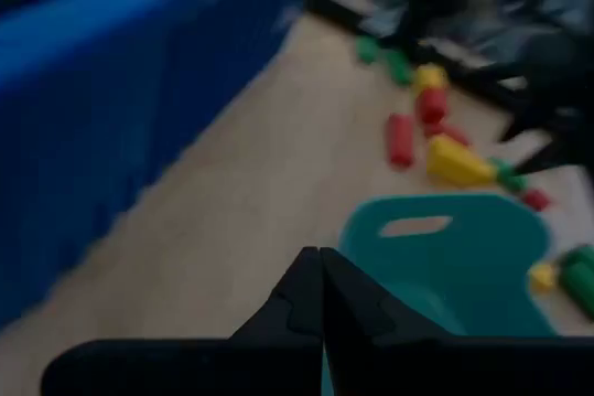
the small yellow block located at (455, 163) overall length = 88 mm
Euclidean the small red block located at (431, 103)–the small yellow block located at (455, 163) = 122 mm
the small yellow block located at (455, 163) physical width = 46 mm
